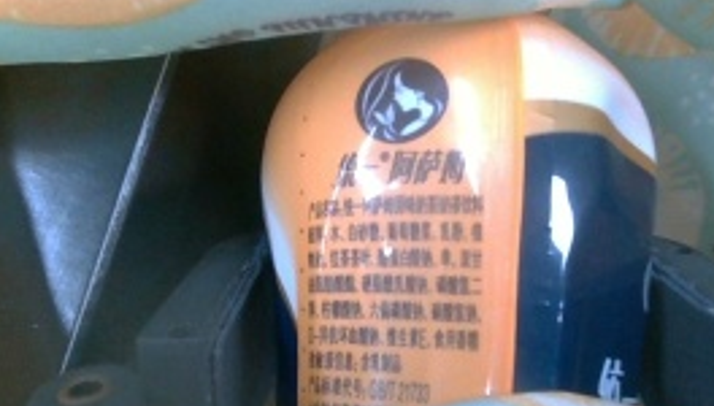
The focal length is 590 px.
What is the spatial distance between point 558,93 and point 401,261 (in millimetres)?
29

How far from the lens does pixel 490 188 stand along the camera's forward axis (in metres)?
0.069

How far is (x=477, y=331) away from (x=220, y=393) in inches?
1.21

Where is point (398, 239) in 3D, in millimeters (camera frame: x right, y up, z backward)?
(5, -4, -71)

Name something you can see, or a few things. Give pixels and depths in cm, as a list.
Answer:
- orange bottle (431, 220): 7.0 cm

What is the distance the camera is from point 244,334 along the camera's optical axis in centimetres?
7.6

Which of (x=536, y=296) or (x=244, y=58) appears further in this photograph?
(x=244, y=58)

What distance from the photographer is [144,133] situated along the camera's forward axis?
137 mm

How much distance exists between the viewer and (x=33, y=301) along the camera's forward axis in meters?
0.132

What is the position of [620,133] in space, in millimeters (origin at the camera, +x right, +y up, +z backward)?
(35, 9, -75)

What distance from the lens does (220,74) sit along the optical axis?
138 mm

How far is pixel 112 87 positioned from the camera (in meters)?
0.137

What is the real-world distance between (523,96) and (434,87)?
0.011 meters

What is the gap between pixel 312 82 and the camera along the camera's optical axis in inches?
3.19

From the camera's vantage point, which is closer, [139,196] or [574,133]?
[574,133]

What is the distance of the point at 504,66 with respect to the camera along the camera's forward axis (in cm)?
7.2
